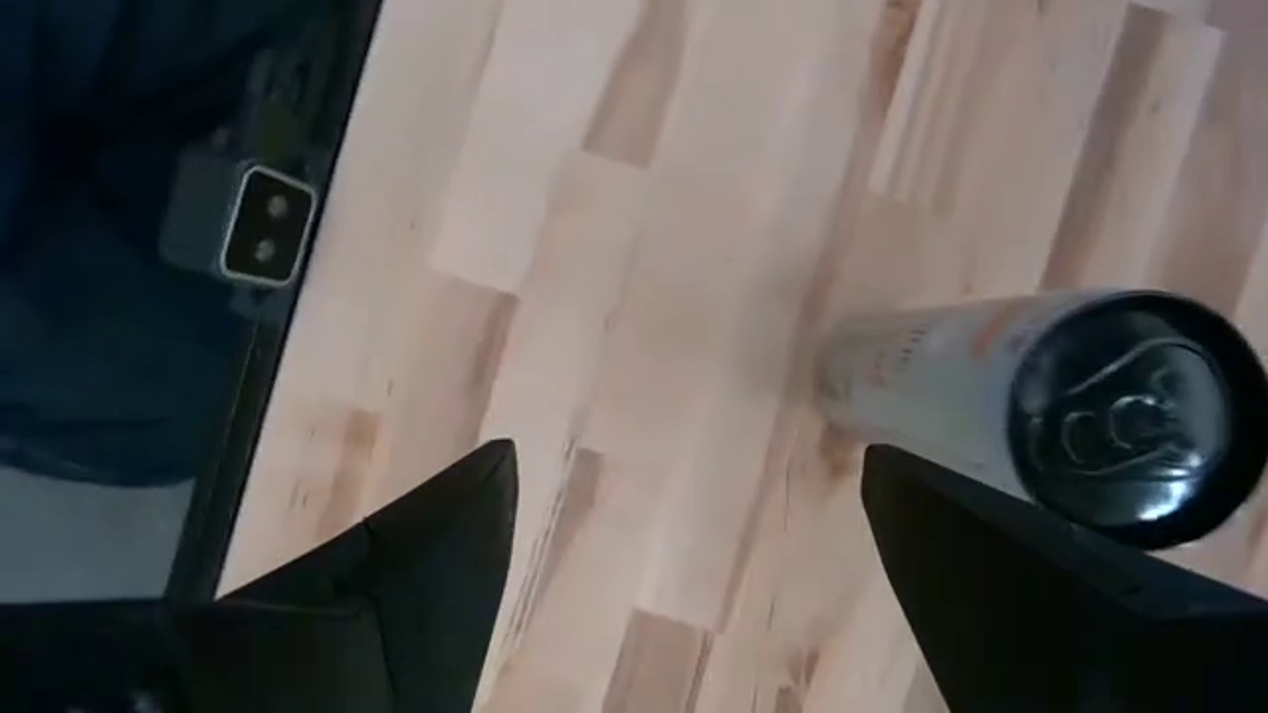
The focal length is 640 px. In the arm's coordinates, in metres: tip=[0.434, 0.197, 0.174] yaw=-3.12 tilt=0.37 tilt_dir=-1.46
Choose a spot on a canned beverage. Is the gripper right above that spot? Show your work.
Canned beverage: pixel (1080, 397)
Where the gripper would land: (681, 402)
Offset right in the picture: about 0.081 m
Offset up in the picture: about 0.010 m
Picture right, in the arm's axes = (cos(yaw), sin(yaw)) = (cos(-3.12), sin(-3.12)) = (-1.000, -0.022)
Picture up, in the arm's axes = (-sin(yaw), cos(yaw)) = (0.022, -1.000)
Move = offset right * picture right + offset up * picture up = 0.081 * (-1.000, -0.022) + 0.010 * (0.022, -1.000) = (-0.081, -0.012) m
New position = tip + move = (0.434, 0.197) + (-0.081, -0.012) = (0.353, 0.185) m
Length of the move = sqrt((-0.081)^2 + (-0.012)^2) = 0.082 m
Lined up (within 0.02 m)? 0.082 >= 0.02, so no
